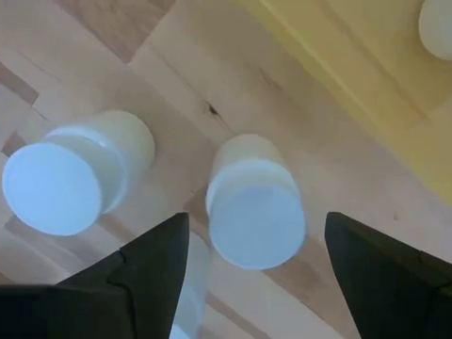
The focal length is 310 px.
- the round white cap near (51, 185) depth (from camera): 4 inches.
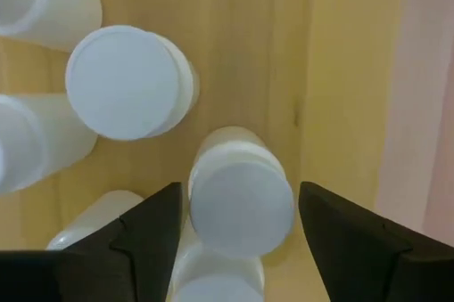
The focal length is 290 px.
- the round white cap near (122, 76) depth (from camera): 4 inches.
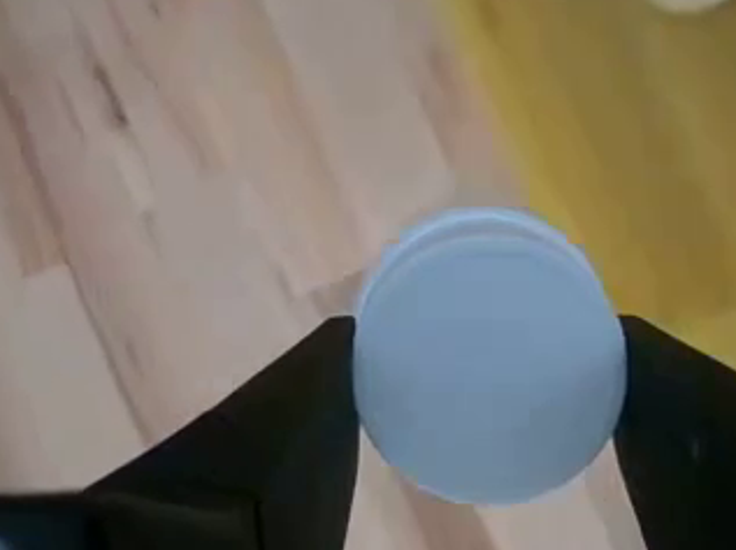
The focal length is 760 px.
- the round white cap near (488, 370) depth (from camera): 4 inches.
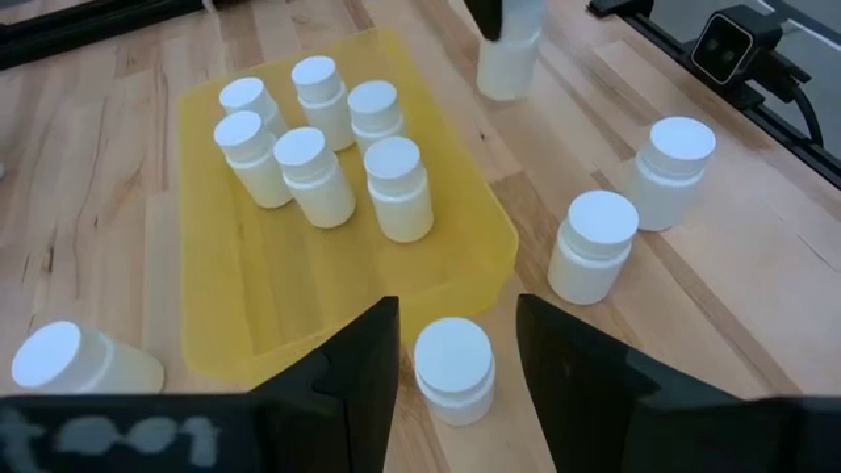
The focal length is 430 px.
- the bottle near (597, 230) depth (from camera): 9 inches.
